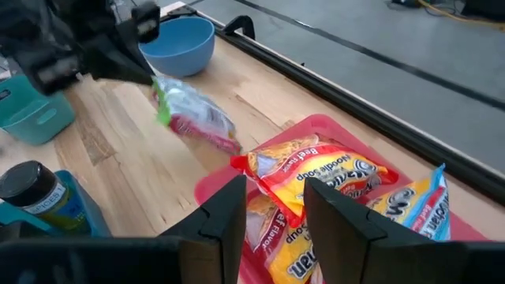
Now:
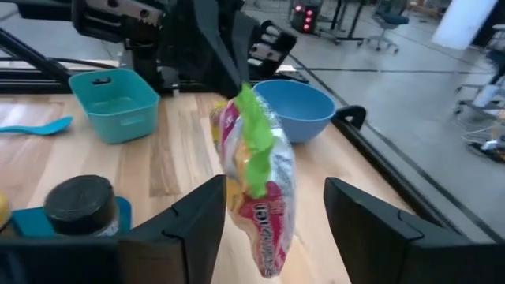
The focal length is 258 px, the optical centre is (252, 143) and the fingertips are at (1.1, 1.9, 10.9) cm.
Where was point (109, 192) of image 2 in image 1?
[40, 168]
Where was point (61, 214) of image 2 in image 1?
[10, 193]
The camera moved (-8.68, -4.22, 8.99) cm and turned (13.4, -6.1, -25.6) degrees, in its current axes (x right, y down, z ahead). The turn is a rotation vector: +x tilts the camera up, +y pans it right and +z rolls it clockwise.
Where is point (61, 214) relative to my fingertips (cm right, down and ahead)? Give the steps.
Match in image 1: (10, 193)
Lens distortion: small
With the camera's turn undone = (10, 193) rotated by (-13.4, 6.1, 25.6) degrees = (41, 150)
Shift in y = 150 - 214 = -64 px
Pixels from centre = 150 - 143 = 7 px
Depth = (focal length * move down - pixels from centre * move ahead) / shift = (258 * (-4.22) - 7 * 8.99) / (-64) = (-1088.76 - 62.93) / (-64) = -1151.69 / (-64) = 18.0 cm
Right of the camera ~ -13.5 cm
Down from the camera ~ 5.1 cm
From the fingertips = (right, down, depth) - fingertips = (-13.5, 5.1, 18.0) - (1.1, 1.9, 10.9) = (-14.6, 3.2, 7.1) cm
If I closed now, would that point be between the fingertips? no
